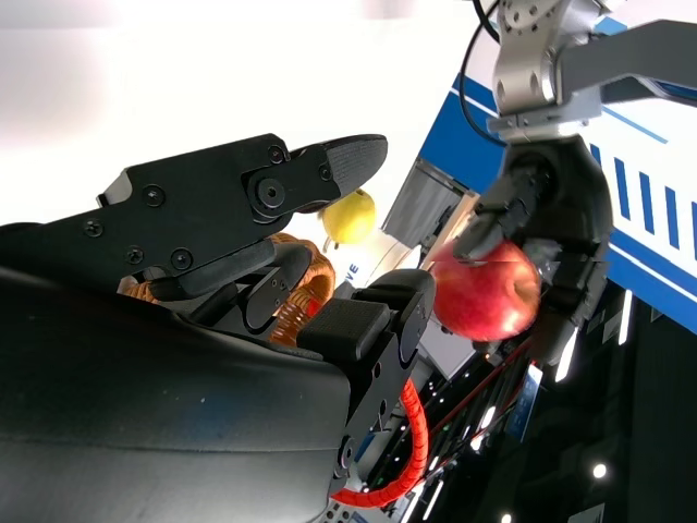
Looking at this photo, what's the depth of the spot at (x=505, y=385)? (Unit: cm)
549.8 cm
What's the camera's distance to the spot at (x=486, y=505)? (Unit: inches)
180.7 in
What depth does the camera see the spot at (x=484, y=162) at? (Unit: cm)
125.7 cm
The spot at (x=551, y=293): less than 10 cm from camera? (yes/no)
no
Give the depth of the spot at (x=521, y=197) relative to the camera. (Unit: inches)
11.3 in
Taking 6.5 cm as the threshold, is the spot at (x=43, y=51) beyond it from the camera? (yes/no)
yes
